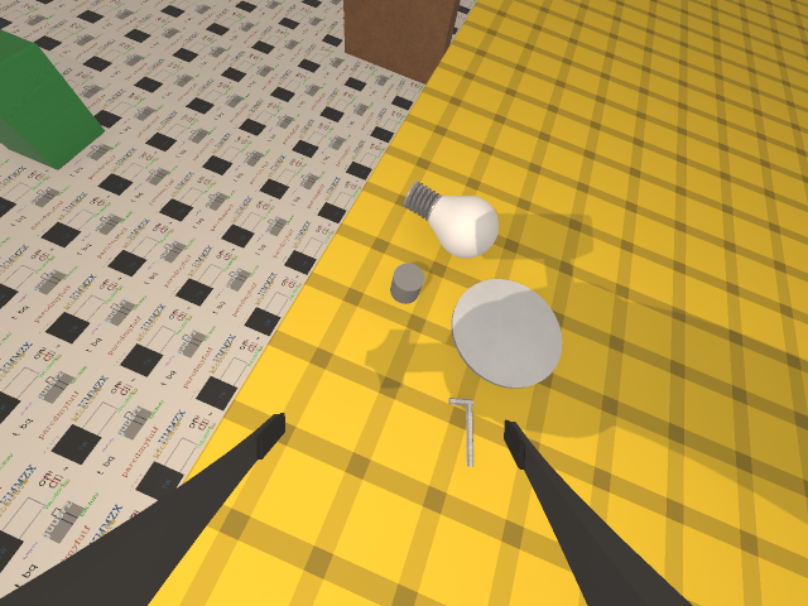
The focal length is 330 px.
> What left/right and up/down correction puts the bulb at pixel column 456, row 220 dead ahead of the jaws? (in cm)
right by 4.0, up by 10.6
> What left/right and up/down correction puts the hex key at pixel column 469, row 426 dead ahead of the jaws? (in cm)
right by 4.7, down by 4.5
> What left/right and up/down correction puts the cylinder at pixel column 407, row 283 dead ahead of the jaws? (in cm)
right by 0.2, up by 5.7
> What left/right and up/down correction puts the coaster at pixel column 506, row 333 dead ahead of the jaws? (in cm)
right by 8.3, up by 1.5
> What left/right and up/down correction puts point column 229, row 549 dead ahead of the jaws? (in cm)
left by 10.1, down by 9.9
> What left/right and up/down correction puts point column 734, row 486 dead ahead of the jaws? (in cm)
right by 25.1, down by 9.7
> Would lining up on point column 770, row 567 mean heading right?
Yes.
> how far do I still have to push forward to be even with the coaster at pixel column 506, row 333
(in cm) Digits only.
13.8
